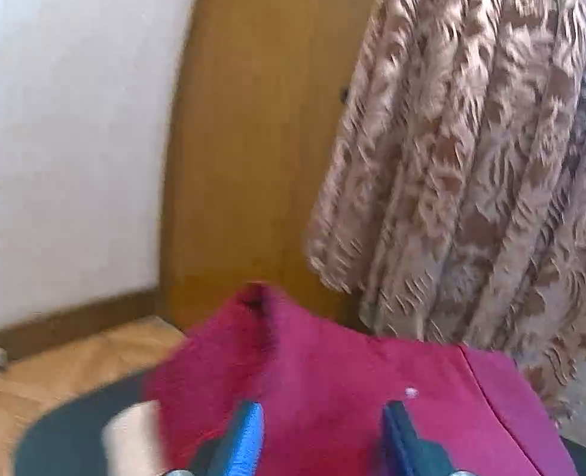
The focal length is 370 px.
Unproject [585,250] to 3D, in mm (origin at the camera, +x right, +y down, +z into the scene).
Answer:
(396, -5, 394)

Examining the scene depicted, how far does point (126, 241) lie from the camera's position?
151.4 cm

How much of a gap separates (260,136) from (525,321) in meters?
0.933

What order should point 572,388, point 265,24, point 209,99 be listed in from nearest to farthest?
1. point 572,388
2. point 265,24
3. point 209,99

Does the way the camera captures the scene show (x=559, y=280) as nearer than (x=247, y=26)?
Yes

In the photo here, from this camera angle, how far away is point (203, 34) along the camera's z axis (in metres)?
1.364

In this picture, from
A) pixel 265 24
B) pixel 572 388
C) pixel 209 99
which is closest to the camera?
pixel 572 388

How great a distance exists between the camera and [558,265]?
422 mm

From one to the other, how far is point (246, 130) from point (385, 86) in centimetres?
68.4

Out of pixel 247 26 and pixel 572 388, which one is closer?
pixel 572 388

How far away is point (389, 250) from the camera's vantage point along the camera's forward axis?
59.8 cm

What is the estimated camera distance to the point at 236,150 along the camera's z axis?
1253 mm

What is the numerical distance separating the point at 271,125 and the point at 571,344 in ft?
3.204

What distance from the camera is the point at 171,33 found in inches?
54.27

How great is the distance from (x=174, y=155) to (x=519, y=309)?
4.805 ft

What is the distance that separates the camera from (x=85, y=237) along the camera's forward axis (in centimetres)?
135.2

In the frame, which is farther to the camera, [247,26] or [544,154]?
[247,26]

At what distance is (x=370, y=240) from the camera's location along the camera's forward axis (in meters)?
0.657

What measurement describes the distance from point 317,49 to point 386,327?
776mm

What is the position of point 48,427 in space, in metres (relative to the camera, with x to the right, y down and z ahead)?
(-0.286, 0.196, 0.312)

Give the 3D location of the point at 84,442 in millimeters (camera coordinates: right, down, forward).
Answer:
(-231, 204, 305)

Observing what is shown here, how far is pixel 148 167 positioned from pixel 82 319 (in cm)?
69.2

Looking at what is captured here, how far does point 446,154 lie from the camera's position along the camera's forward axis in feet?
1.630
